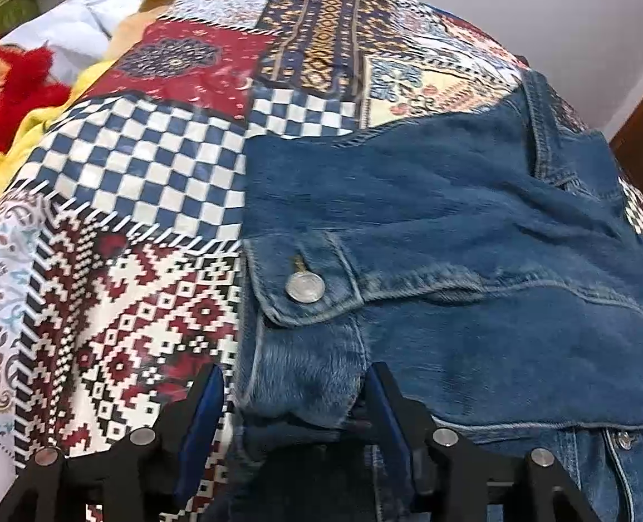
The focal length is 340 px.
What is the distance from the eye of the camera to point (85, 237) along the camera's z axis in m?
0.18

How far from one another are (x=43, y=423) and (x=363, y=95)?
341 millimetres

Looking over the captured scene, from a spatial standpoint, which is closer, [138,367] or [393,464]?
[393,464]

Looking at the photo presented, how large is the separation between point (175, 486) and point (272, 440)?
0.262ft

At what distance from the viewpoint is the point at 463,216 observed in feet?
0.65

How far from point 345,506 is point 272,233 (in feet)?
0.48

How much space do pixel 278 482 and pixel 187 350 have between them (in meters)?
0.09

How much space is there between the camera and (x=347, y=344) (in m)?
0.15

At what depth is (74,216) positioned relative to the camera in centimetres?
17.3

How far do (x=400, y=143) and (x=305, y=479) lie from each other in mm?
219

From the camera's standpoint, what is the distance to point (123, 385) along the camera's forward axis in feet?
0.52

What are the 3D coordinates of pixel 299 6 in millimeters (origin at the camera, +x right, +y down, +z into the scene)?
(-23, -362, 386)

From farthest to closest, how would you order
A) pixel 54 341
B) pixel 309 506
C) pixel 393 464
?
pixel 54 341 > pixel 309 506 > pixel 393 464

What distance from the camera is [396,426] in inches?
3.19

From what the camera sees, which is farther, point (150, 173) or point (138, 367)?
point (150, 173)

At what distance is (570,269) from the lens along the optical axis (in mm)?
193

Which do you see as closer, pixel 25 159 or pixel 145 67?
pixel 25 159

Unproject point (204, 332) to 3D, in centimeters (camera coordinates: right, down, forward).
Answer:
(-6.7, 4.1, 18.5)

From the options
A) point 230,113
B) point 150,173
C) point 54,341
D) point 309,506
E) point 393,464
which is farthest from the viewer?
point 230,113

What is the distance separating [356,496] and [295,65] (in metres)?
0.33

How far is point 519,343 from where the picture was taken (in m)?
0.16

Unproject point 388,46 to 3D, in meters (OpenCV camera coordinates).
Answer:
(0.078, -0.239, 0.321)

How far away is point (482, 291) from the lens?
16.5 cm
